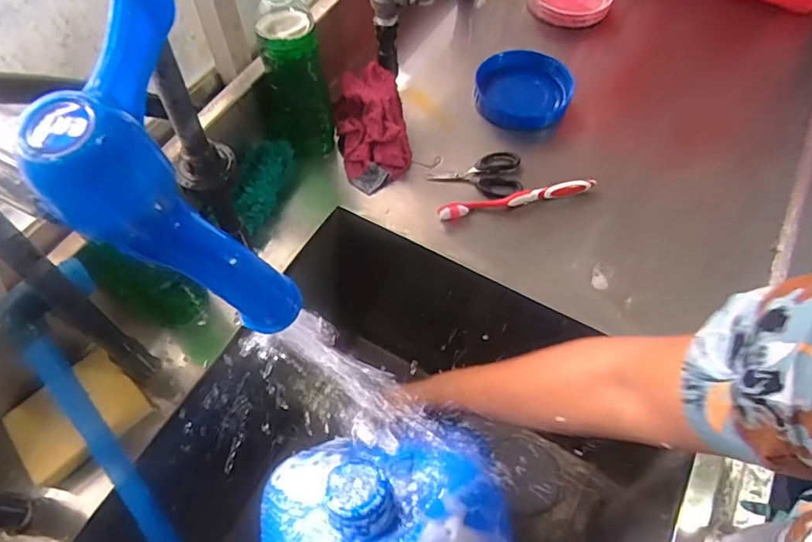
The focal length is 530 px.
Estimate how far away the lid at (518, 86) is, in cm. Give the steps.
Edges: (474, 89), (575, 89)
Actual size across the line of sight ≈ 13.2 cm
Size in the image = 575 - 474 = 101 px
Depth = focal length · actual size / size in the image = 530 · 13.2 / 101 = 69.3 cm
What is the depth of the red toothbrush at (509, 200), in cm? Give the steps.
Edges: (437, 214), (596, 182)
Actual size across the line of sight ≈ 18.4 cm
Size in the image = √((596 - 437)² + (214 - 182)²) = 162 px
Depth = focal length · actual size / size in the image = 530 · 18.4 / 162 = 60.2 cm
